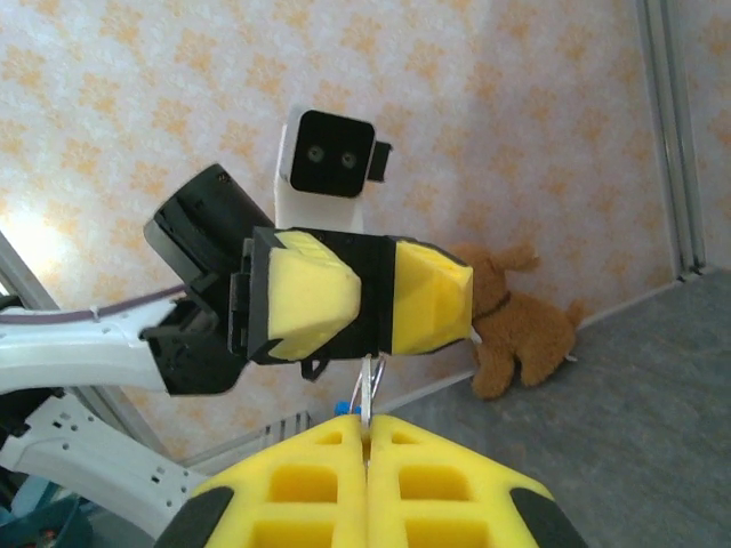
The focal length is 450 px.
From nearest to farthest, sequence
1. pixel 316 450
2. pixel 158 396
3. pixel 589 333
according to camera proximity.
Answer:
pixel 316 450
pixel 589 333
pixel 158 396

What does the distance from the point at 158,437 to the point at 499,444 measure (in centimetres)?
58.8

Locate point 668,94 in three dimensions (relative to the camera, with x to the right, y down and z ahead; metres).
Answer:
(0.447, -0.263, 0.661)

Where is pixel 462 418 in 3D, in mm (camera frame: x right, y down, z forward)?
(132, 213, 640)

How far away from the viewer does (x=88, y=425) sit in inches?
16.83

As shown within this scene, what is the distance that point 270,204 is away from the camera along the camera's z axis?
670 mm

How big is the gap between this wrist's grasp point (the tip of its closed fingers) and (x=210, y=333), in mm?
236

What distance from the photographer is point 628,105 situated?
0.683 meters

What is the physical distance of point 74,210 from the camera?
64.1 centimetres

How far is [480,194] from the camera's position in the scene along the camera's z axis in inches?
27.76

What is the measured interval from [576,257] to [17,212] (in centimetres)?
87.1

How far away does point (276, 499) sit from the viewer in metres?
0.070

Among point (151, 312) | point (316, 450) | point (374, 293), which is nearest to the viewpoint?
point (316, 450)

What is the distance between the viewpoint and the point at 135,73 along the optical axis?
1.938ft

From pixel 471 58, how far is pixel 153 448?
0.815m

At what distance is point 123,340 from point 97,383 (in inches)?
2.22

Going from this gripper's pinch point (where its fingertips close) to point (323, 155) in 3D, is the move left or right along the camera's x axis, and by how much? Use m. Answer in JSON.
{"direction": "left", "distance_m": 0.024}

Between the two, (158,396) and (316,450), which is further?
(158,396)

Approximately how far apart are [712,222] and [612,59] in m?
0.306

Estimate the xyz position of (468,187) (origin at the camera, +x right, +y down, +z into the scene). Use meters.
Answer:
(0.155, -0.129, 0.699)

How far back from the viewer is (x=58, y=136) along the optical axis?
0.606m

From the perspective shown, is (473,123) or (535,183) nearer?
(473,123)

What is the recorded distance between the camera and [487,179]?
698 millimetres

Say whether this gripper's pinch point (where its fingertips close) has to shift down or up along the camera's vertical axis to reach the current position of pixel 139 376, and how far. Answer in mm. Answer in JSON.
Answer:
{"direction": "down", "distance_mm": 46}

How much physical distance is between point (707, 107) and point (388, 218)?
483 millimetres

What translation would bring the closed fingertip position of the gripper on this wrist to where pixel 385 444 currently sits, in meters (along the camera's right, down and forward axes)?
(0.002, -0.005, -0.016)

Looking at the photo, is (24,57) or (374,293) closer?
(374,293)
